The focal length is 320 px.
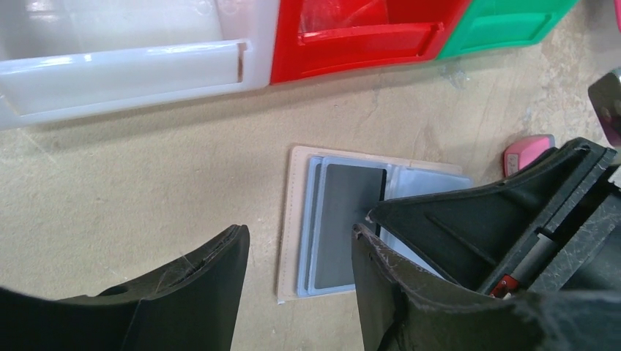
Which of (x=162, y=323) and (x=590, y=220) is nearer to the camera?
(x=162, y=323)

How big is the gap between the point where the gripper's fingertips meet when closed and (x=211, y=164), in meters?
0.074

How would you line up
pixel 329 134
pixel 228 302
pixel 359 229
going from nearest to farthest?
1. pixel 228 302
2. pixel 359 229
3. pixel 329 134

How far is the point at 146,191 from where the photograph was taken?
0.564 feet

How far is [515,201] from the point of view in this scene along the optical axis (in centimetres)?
17.3

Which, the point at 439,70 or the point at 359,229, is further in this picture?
the point at 439,70

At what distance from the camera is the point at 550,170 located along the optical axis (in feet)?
0.535

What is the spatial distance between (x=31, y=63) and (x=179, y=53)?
50 mm

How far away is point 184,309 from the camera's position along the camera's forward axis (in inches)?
2.87

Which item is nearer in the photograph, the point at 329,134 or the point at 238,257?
the point at 238,257

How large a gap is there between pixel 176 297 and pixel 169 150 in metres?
0.125

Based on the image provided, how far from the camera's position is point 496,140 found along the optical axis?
296 millimetres

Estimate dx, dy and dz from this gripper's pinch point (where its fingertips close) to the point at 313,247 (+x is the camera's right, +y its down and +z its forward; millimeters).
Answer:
(6, 23, 70)

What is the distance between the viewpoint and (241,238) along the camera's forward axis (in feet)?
0.416

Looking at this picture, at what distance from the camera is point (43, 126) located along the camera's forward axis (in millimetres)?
150

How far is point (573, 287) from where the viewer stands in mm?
151

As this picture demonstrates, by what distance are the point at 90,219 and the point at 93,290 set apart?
0.126ft

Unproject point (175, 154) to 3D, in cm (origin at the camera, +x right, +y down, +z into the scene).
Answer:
(-7.9, -1.4, 17.7)

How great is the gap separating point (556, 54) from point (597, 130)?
0.125 m

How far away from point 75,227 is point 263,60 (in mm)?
128

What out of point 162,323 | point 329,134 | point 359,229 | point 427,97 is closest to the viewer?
point 162,323

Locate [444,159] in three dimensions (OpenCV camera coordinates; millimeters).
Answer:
(111, -17, 269)

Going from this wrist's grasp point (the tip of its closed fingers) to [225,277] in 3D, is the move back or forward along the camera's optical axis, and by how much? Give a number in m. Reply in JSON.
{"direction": "back", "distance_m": 0.043}

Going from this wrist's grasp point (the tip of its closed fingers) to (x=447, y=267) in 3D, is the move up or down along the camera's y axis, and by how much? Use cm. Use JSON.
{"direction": "down", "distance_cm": 2.8}

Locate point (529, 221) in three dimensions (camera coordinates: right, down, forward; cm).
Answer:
(11.4, 2.3, 16.6)

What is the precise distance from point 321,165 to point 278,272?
0.256 feet

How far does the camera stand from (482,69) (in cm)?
27.9
